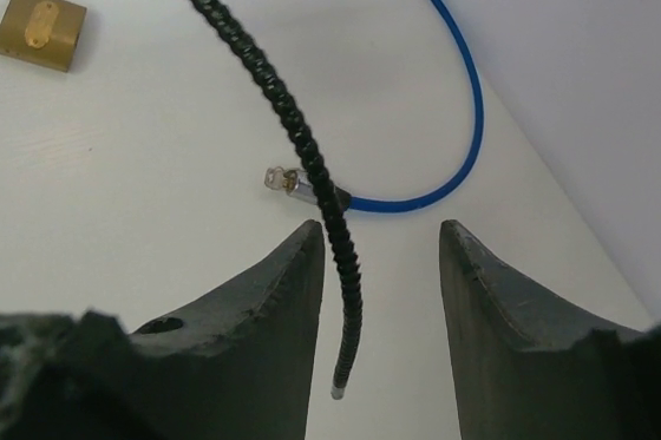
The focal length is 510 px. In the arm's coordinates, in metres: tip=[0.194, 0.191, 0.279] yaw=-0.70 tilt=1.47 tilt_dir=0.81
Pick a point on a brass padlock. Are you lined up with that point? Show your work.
Brass padlock: at (34, 38)
Where the gripper would land if it went straight down: (169, 379)
Error right in the image ≈ -0.156 m
Error up in the image ≈ 0.230 m
Image right, in the arm's axes = (cos(yaw), sin(yaw)) = (cos(-0.70), sin(-0.70)) = (0.765, -0.644)
Image up, in the arm's axes = (-sin(yaw), cos(yaw)) = (0.644, 0.765)
Move = error right × image right + error up × image up = -0.156 × (0.765, -0.644) + 0.230 × (0.644, 0.765) = (0.029, 0.276) m
New position = tip + move = (0.194, 0.191) + (0.029, 0.276) = (0.223, 0.467) m
Length of the move = √(0.029² + 0.276²) = 0.278 m
Lined up (within 0.02 m)? 0.278 ≥ 0.02, so no
